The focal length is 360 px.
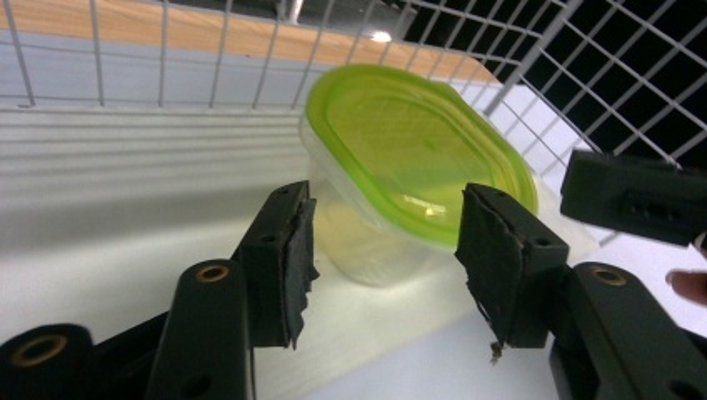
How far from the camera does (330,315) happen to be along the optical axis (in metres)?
0.152

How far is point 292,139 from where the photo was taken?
0.210 m

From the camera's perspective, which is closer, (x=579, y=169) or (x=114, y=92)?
(x=579, y=169)

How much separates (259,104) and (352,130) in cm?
9.8

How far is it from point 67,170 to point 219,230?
0.205 ft

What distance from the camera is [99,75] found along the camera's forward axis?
0.175 meters

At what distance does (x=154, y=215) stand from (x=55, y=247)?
3.3cm

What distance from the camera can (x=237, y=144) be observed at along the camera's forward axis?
0.189 metres

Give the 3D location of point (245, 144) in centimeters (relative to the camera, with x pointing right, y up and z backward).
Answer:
(-5.6, 2.9, -19.2)

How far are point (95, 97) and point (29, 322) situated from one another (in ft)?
0.356

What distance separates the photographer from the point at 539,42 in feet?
1.010

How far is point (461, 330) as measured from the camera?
19.4cm

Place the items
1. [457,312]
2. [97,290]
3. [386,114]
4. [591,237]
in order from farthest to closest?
[591,237] → [457,312] → [386,114] → [97,290]

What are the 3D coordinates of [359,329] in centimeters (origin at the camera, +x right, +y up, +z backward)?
(0.3, -5.5, -15.4)

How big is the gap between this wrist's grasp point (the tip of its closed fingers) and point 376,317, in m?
0.067

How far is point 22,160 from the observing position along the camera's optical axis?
0.449ft

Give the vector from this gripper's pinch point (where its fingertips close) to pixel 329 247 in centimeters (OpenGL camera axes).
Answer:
(-2.1, -1.6, -6.0)

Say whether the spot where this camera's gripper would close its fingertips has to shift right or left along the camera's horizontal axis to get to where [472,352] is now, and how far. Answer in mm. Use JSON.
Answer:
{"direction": "right", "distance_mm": 53}

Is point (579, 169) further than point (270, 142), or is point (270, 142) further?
point (270, 142)

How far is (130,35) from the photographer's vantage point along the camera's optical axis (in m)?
0.232

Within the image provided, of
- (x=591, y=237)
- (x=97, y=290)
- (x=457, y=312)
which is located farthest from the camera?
(x=591, y=237)

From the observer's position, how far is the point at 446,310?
180 millimetres

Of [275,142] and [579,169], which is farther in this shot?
[275,142]

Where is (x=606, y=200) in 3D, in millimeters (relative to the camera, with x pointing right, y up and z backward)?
(88, -1, -124)

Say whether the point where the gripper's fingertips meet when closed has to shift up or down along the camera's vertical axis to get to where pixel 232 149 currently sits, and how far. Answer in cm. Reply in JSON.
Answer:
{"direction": "up", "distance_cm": 3.3}
